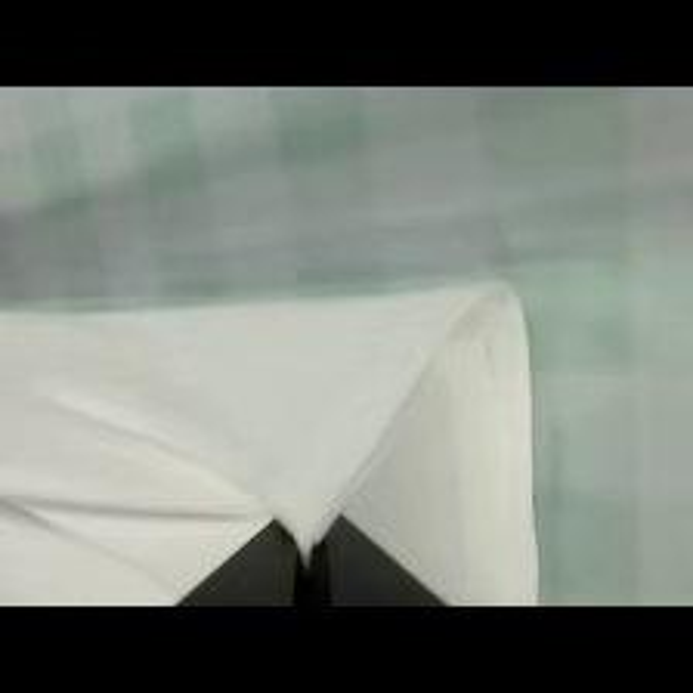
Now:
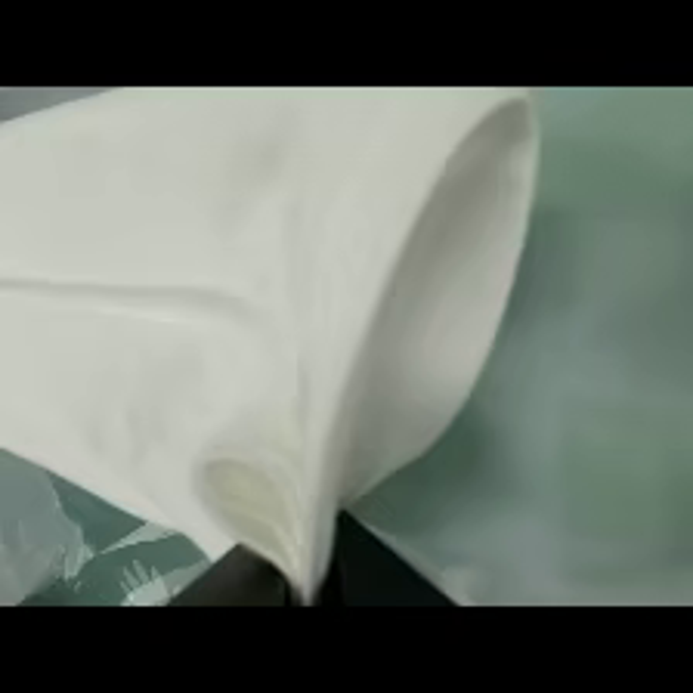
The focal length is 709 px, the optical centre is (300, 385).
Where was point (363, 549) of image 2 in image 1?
on the gripper
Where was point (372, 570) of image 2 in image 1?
on the gripper
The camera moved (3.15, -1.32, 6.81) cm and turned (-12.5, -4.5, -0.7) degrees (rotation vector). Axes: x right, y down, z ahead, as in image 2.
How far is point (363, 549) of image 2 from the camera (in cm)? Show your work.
In image 1: it moves with the camera, so can't triangulate
Estimated depth: about 16.1 cm
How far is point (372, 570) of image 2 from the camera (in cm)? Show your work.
In image 1: it moves with the camera, so can't triangulate
Estimated depth: about 14.8 cm
